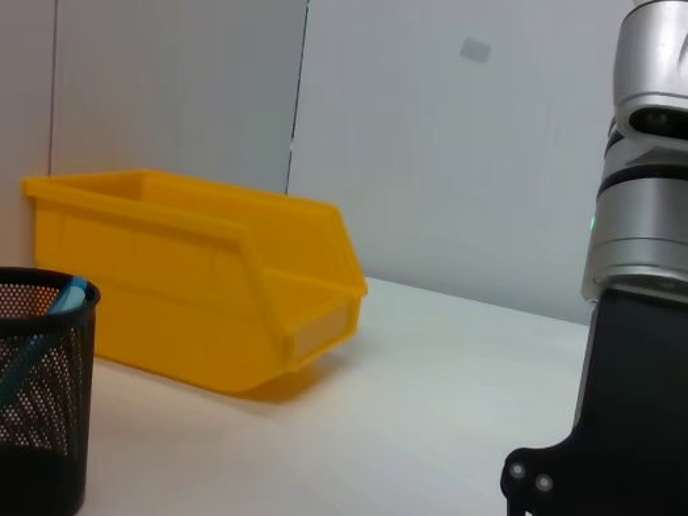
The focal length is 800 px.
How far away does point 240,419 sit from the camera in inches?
19.68

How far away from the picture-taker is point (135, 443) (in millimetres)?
452

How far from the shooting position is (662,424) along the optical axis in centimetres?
27.5

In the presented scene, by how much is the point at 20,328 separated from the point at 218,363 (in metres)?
0.21

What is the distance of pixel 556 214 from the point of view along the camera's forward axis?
85.8cm

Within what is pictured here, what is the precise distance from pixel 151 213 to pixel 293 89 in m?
0.44

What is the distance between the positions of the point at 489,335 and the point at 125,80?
1.289 feet

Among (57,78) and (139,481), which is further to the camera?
(57,78)

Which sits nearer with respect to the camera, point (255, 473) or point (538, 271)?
point (255, 473)

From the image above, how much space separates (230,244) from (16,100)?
0.597 ft

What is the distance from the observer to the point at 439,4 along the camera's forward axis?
859 mm

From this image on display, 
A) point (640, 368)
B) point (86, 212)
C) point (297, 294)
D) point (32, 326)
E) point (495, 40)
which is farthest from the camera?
point (495, 40)

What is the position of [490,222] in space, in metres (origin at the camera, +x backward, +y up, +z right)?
(-0.882, 0.039, 0.160)

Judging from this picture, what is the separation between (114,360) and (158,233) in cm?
10.9

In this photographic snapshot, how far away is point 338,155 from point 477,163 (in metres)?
0.16

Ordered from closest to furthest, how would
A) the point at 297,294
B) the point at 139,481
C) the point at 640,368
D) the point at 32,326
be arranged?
the point at 640,368
the point at 32,326
the point at 139,481
the point at 297,294

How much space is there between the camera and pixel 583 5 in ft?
2.67

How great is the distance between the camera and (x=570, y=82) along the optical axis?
0.83 meters

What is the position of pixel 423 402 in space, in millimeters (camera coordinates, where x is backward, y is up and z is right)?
(-569, -102, 56)

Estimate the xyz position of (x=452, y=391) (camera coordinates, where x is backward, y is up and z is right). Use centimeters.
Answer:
(-59.6, -9.9, 8.0)

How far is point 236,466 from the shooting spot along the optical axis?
1.449 feet

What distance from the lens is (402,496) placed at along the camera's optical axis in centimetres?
43.5

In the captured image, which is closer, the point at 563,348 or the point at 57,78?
the point at 57,78
